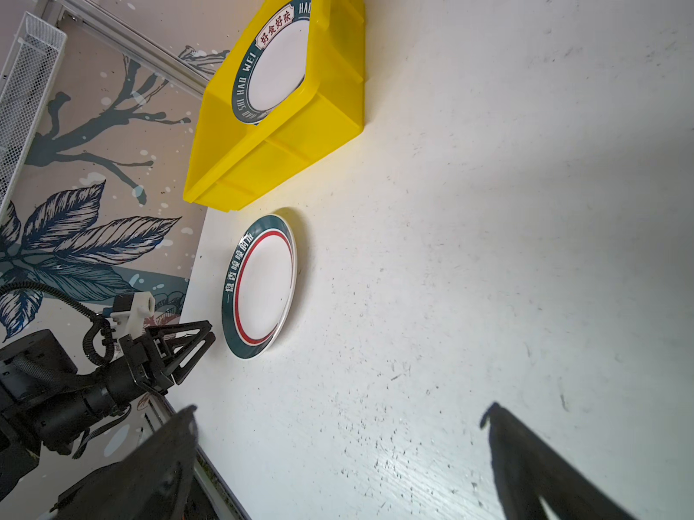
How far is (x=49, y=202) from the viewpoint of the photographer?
574 millimetres

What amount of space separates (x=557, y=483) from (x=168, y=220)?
2.720ft

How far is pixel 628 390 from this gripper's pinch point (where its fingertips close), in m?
0.170

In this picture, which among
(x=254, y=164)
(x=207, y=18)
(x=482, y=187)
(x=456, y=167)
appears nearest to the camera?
(x=482, y=187)

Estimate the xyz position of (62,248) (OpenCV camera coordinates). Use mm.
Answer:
(-583, -22, 590)

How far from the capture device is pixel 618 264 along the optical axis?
0.573 ft

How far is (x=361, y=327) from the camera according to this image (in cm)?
30.0

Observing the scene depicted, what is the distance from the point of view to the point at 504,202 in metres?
0.228

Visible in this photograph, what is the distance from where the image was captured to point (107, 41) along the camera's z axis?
24.42 inches

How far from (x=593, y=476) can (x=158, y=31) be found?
0.913 metres

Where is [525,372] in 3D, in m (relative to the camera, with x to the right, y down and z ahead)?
(0.118, 0.070, 0.195)

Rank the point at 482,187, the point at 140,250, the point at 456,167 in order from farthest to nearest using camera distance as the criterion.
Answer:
the point at 140,250
the point at 456,167
the point at 482,187

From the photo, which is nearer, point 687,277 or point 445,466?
point 687,277

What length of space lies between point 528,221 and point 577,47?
5.01 inches

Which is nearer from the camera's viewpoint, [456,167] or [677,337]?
[677,337]

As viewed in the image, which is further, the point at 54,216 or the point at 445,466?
the point at 54,216

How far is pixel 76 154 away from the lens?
0.598 m

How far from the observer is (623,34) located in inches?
7.75

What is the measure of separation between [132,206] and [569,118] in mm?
801

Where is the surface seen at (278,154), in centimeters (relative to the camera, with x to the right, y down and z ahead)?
(-9.4, -13.6, 39.8)

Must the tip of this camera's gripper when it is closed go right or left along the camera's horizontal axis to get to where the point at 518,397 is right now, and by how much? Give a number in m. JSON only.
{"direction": "right", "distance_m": 0.115}

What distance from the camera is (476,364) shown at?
0.714ft

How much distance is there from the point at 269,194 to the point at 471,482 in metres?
0.447

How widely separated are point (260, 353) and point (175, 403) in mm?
352

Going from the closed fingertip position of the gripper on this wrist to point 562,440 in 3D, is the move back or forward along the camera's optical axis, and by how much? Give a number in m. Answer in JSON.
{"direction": "forward", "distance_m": 0.081}

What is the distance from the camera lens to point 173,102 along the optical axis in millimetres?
716

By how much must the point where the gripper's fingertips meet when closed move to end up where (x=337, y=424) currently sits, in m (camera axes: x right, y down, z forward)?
(-0.008, 0.105, 0.200)
